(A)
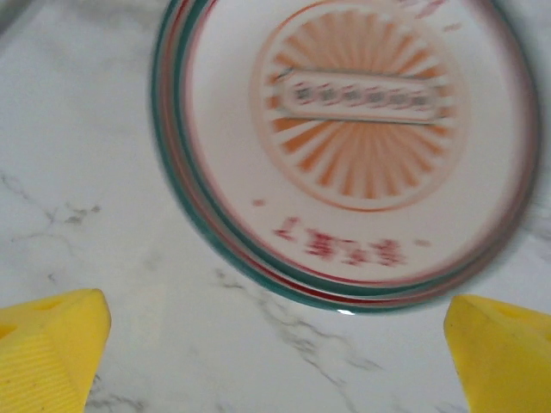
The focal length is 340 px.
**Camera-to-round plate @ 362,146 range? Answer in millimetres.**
That's 166 mm.

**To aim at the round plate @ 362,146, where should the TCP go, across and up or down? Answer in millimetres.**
You'd go 41 mm to the right and 16 mm up.

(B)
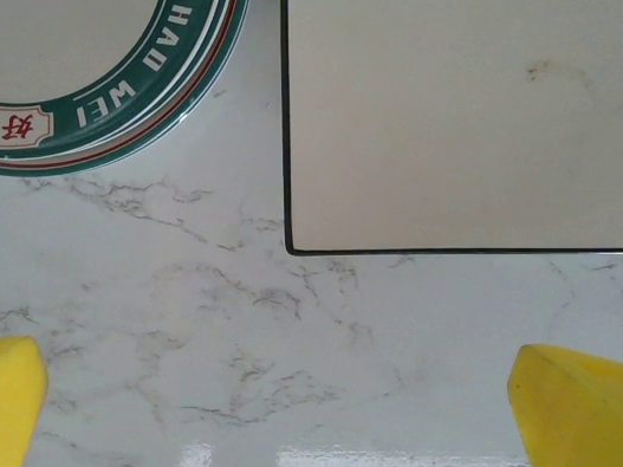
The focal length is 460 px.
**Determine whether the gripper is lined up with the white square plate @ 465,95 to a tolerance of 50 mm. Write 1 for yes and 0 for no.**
0

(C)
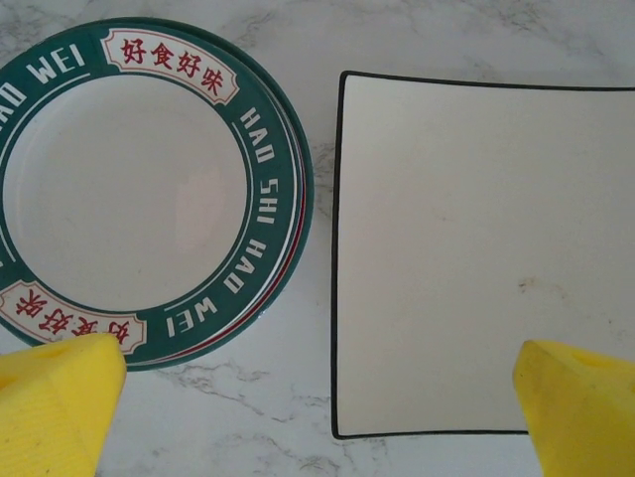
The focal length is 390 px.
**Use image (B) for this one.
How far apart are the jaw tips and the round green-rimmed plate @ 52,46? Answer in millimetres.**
186 mm away.

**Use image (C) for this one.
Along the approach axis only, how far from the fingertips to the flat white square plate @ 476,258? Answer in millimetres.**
Around 144 mm forward.

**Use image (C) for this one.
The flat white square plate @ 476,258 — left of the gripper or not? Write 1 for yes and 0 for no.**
0

